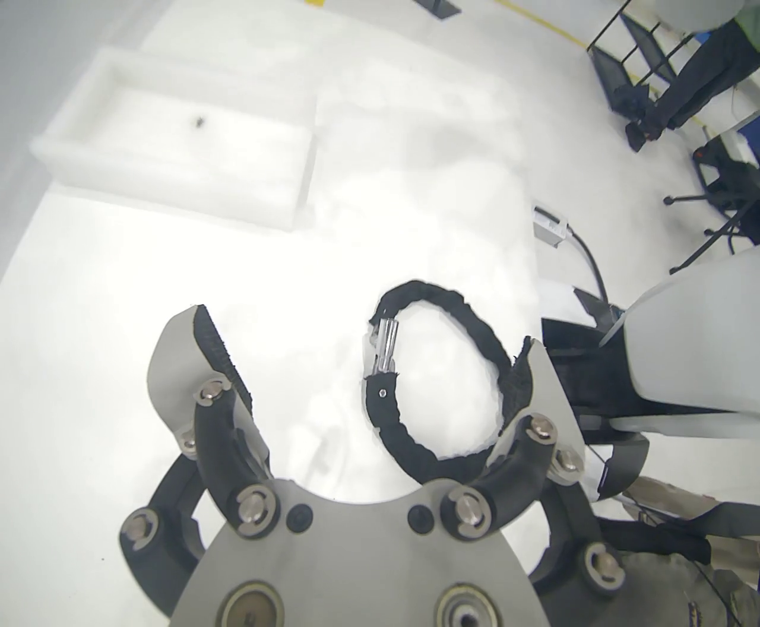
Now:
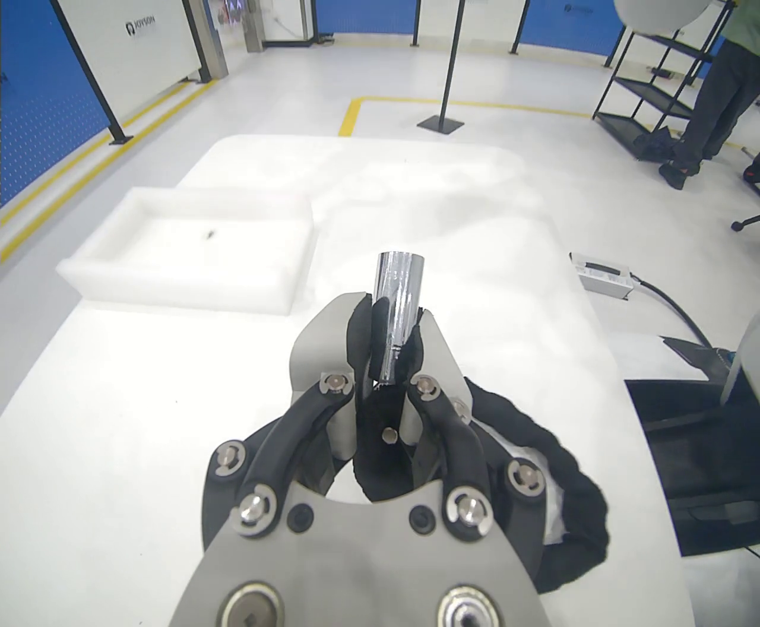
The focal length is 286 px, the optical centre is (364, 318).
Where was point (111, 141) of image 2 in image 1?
out of view
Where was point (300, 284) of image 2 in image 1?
[299, 199]
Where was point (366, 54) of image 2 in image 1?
out of view
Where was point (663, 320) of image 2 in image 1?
[578, 272]
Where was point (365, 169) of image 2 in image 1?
[366, 69]
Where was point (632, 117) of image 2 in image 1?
[621, 62]
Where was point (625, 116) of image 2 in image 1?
[616, 58]
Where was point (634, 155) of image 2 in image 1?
[610, 105]
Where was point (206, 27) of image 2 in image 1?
out of view
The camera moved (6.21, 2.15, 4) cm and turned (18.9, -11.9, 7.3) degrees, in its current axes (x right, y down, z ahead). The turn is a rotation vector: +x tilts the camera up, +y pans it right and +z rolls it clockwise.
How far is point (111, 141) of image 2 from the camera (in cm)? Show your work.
In image 1: out of view, so can't triangulate
Depth by eye ≈ 202.8 cm
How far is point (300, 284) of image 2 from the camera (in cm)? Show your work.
In image 1: (299, 199)
Lens distortion: small
Corrected for the turn = (299, 199) rotated by (-18.9, 11.9, -7.3) degrees = (355, 306)
Shift in x = 355 − 300 = 55 px
Pixels from centre = 355 − 364 = -9 px
Depth = (focal length × move right − pixels from centre × move ahead) / shift = (286 × 6.21 − (-9) × 4) / 55 = (1776.06 − (-36)) / 55 = 1812.06 / 55 = 32.9 cm
